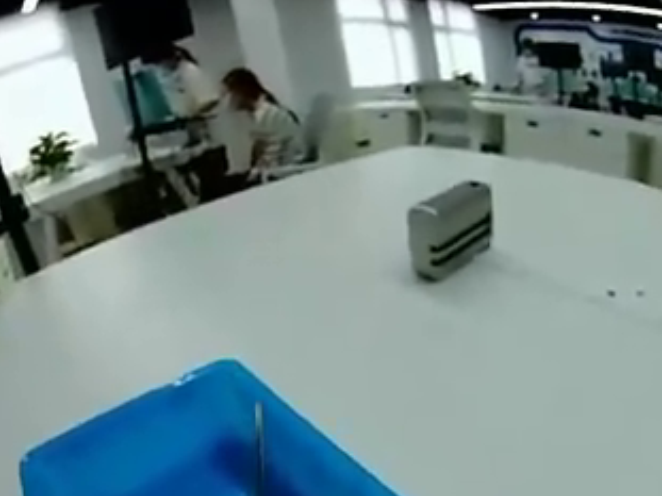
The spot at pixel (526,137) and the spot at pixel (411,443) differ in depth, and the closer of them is the spot at pixel (411,443).
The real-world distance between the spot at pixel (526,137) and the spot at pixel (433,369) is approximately 2532 mm.
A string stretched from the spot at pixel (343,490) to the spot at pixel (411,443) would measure 84 mm.
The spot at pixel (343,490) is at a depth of 145 mm.
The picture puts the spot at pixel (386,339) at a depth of 317 mm.
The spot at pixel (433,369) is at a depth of 277 mm.
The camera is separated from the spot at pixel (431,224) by 378 mm.
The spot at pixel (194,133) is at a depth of 2161 mm.
